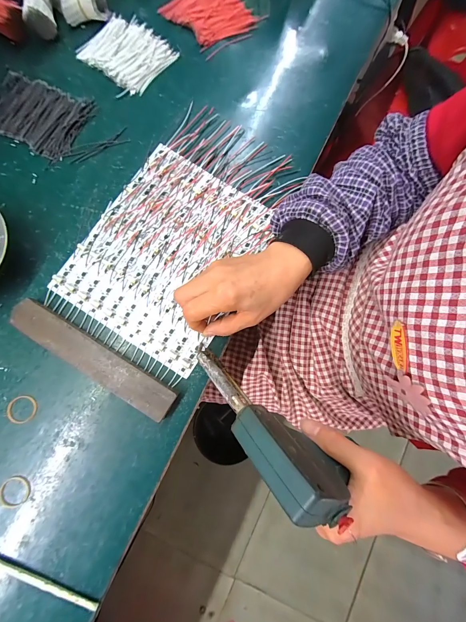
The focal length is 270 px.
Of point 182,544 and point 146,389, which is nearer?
point 146,389

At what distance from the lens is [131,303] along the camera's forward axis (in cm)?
31.2

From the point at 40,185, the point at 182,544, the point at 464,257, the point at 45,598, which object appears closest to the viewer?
the point at 464,257

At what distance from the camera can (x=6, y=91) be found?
35.4 cm

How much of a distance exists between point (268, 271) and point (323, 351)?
0.595 feet

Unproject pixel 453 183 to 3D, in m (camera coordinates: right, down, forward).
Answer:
(0.169, -0.098, 0.203)

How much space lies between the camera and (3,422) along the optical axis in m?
0.281

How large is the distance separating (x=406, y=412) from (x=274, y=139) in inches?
14.19

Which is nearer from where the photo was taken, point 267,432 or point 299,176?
point 267,432

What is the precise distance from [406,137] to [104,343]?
40.1cm

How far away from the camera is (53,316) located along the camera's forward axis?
0.291 meters

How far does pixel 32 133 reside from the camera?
1.114ft

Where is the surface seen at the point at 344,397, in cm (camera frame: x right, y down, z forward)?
(16.0, 12.3, 38.0)

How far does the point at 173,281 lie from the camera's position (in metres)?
0.319

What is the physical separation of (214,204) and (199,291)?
5.25 inches

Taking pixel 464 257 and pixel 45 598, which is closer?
pixel 464 257

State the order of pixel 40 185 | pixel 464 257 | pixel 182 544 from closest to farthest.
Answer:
pixel 464 257 < pixel 40 185 < pixel 182 544

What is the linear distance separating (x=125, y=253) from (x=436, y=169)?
0.351 meters

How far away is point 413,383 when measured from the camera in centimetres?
20.9

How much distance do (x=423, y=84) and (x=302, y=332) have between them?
0.633 metres

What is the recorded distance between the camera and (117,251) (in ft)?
1.048

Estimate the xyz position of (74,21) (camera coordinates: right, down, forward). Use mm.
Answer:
(-222, -405, 372)

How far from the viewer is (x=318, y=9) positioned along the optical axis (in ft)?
1.273
